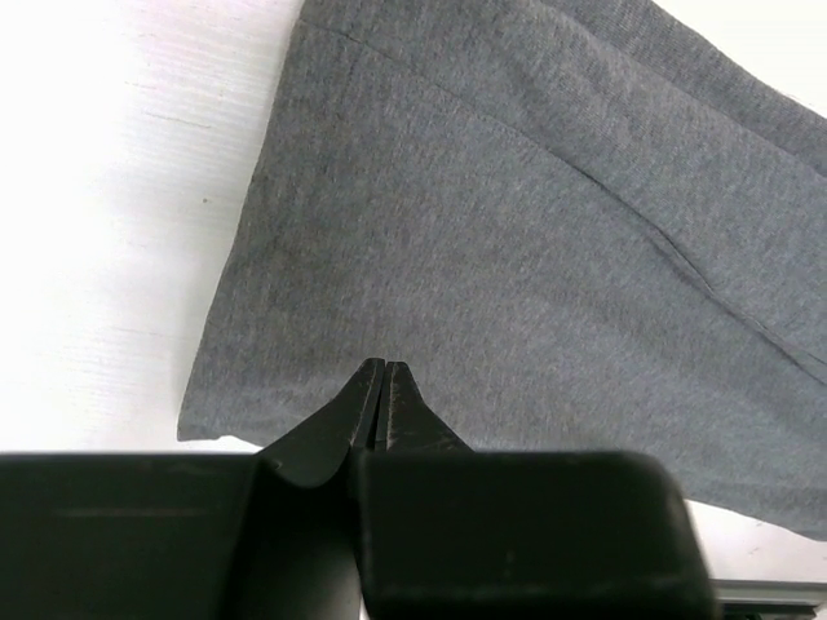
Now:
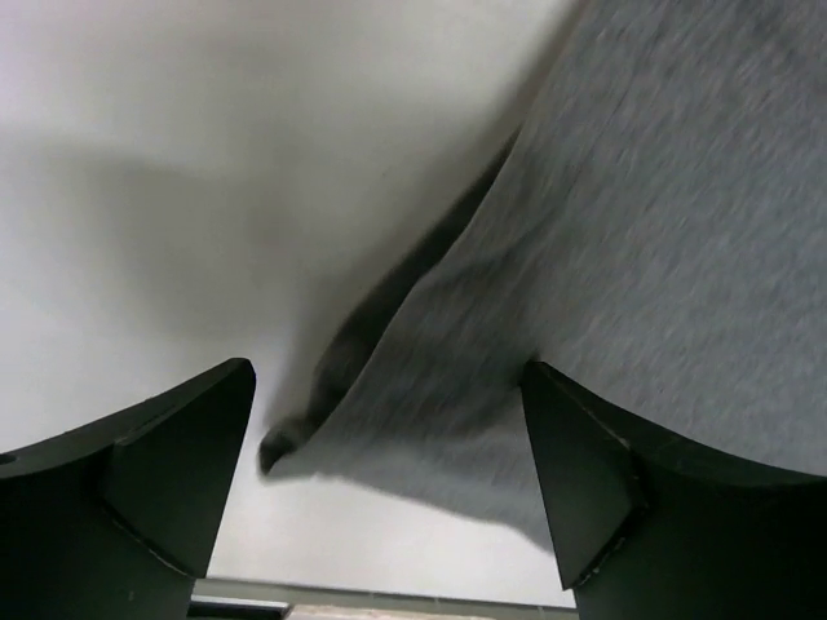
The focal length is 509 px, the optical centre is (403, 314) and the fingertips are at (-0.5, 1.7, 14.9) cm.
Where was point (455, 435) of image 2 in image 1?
[288, 380]
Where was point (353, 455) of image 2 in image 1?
[222, 399]
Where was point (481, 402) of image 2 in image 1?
[296, 352]
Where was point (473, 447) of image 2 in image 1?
[309, 389]
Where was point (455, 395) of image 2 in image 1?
[276, 345]
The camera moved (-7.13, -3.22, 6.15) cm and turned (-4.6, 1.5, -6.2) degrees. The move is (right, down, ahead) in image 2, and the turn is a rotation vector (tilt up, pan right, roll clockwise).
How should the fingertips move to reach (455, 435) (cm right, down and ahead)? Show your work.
In image 1: (288, 380)
Lens distortion: small
Corrected for the turn = (288, 380) rotated by (4.6, -1.5, 6.2) degrees = (270, 326)
Parallax in x = 270 - 455 = -185 px
Pixels from centre = 270 - 403 = -133 px
Depth = (focal length * move right - pixels from centre * move ahead) / parallax = (509 * (-7.13) - (-133) * 6.15) / (-185) = (-3629.17 - (-817.95)) / (-185) = -2811.22 / (-185) = 15.2 cm
Right of the camera = (x - centre x) * depth / focal length = (455 - 403) * 15.2 / 509 = 1.6 cm
Down from the camera = (y - centre y) * depth / focal length = (435 - 314) * 15.2 / 509 = 3.6 cm
Offset = (right, down, depth) - fingertips = (1.6, 3.6, 15.2) - (-0.5, 1.7, 14.9) = (2.1, 1.9, 0.3) cm
Between the fingers? maybe
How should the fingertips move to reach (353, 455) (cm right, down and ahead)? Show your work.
In image 1: (222, 399)
Lens distortion: small
Corrected for the turn = (222, 399) rotated by (4.6, -1.5, 6.2) degrees = (203, 337)
Parallax in x = 203 - 353 = -150 px
Pixels from centre = 203 - 403 = -200 px
Depth = (focal length * move right - pixels from centre * move ahead) / parallax = (509 * (-7.13) - (-200) * 6.15) / (-150) = (-3629.17 - (-1230)) / (-150) = -2399.17 / (-150) = 16.0 cm
Right of the camera = (x - centre x) * depth / focal length = (353 - 403) * 16.0 / 509 = -1.6 cm
Down from the camera = (y - centre y) * depth / focal length = (455 - 314) * 16.0 / 509 = 4.4 cm
Offset = (right, down, depth) - fingertips = (-1.6, 4.4, 16.0) - (-0.5, 1.7, 14.9) = (-1.1, 2.7, 1.1) cm
Between the fingers? no
